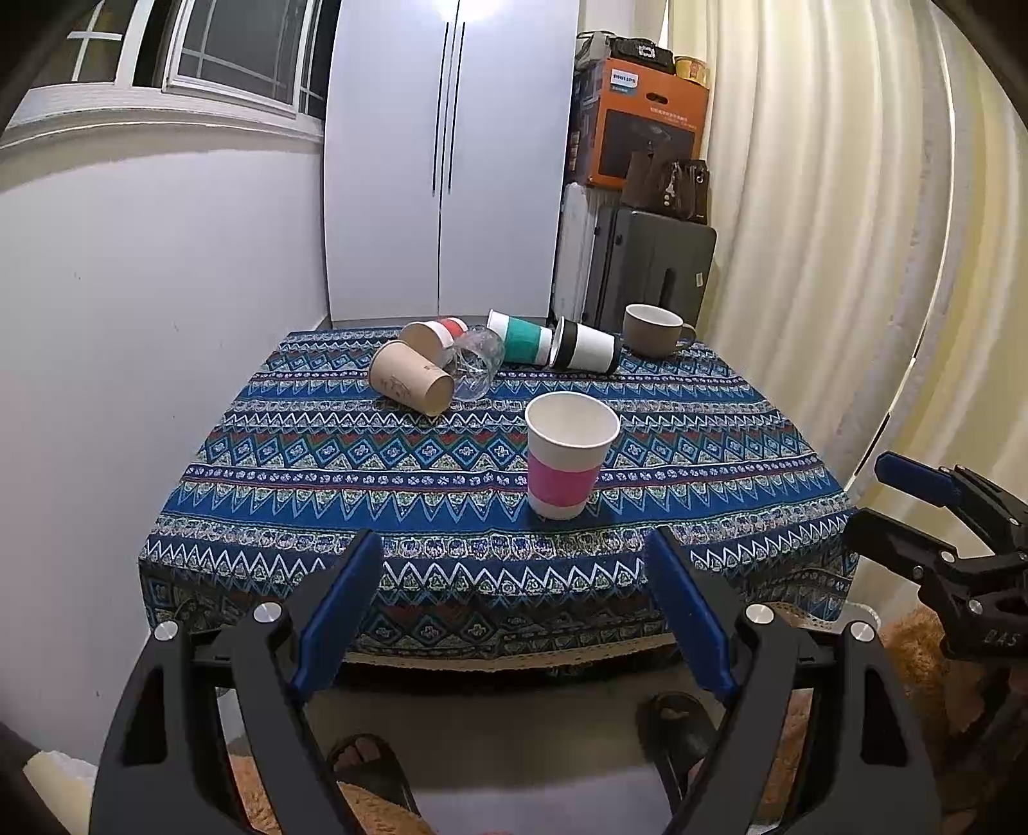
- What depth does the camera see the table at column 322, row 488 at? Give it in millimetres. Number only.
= 340
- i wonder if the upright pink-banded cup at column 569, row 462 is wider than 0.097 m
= nope
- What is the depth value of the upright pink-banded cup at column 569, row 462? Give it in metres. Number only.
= 0.291
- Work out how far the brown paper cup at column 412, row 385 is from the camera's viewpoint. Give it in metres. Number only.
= 0.417
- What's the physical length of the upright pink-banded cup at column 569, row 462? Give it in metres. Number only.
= 0.107
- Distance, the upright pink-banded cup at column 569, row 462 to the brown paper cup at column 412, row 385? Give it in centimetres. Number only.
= 21.0
